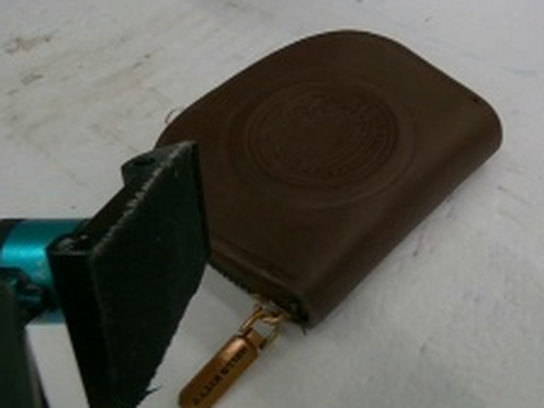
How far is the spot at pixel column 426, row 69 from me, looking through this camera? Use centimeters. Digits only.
18.6
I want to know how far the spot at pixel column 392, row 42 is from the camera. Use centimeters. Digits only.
19.7
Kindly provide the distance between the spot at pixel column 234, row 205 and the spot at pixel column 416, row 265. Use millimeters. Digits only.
61
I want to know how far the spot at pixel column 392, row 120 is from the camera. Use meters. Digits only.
0.171
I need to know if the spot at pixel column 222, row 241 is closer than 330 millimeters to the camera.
yep
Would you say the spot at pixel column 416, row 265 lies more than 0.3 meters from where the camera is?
nope
